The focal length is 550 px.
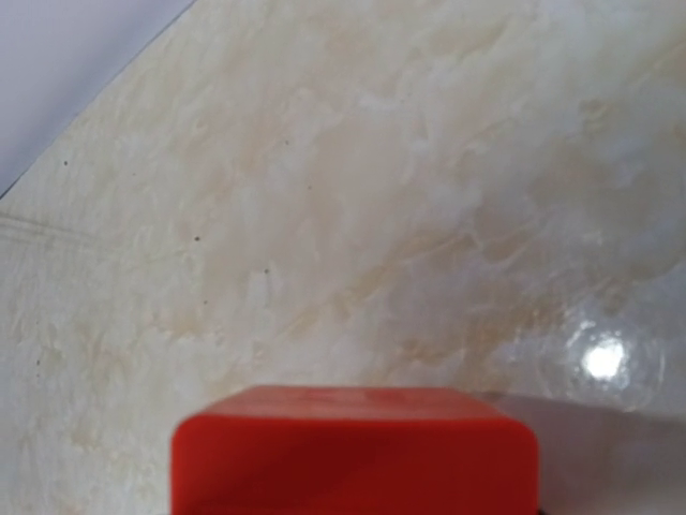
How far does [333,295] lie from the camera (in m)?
0.19

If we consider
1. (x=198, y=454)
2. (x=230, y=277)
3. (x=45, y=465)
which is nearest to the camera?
(x=198, y=454)

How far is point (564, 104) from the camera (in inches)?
5.74

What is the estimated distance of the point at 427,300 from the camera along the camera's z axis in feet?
0.55

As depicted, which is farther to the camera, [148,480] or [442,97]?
[148,480]

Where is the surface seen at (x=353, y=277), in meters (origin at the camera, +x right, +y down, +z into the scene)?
(0.005, 0.007, 0.189)

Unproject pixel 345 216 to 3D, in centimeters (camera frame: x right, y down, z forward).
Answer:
(0.3, -1.5, 19.8)

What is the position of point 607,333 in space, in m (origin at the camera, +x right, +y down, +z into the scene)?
(0.067, 0.019, 0.126)

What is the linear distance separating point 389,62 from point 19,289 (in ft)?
1.52

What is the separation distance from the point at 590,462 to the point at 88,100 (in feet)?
1.59

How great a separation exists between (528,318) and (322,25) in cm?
16.0

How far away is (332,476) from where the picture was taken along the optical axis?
7.9 cm

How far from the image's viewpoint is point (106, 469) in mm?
296

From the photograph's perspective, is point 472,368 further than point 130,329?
No

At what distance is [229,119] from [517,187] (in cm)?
16.5

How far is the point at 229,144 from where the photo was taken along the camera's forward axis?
0.26m

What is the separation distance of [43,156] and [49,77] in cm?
11.0

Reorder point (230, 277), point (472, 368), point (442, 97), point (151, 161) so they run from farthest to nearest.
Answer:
point (151, 161)
point (230, 277)
point (442, 97)
point (472, 368)

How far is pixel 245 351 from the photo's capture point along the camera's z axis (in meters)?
0.22

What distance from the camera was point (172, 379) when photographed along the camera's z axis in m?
0.26

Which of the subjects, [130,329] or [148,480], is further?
[130,329]

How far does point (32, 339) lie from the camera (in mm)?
438
